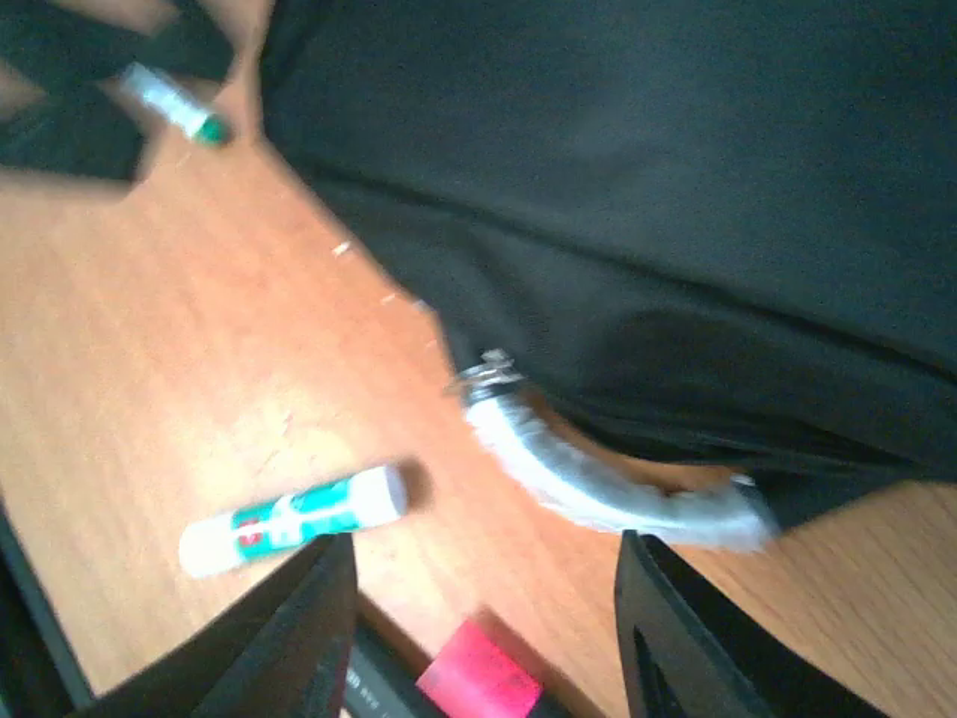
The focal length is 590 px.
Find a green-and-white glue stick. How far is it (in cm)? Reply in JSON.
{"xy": [292, 518], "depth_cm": 20.4}
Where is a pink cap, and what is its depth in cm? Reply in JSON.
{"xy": [482, 675], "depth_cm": 18.5}
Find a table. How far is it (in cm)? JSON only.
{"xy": [181, 344], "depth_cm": 24.7}
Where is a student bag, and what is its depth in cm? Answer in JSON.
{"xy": [673, 196], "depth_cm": 13.1}
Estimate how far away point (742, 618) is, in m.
0.064
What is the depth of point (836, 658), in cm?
17.8
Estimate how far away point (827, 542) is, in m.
0.184
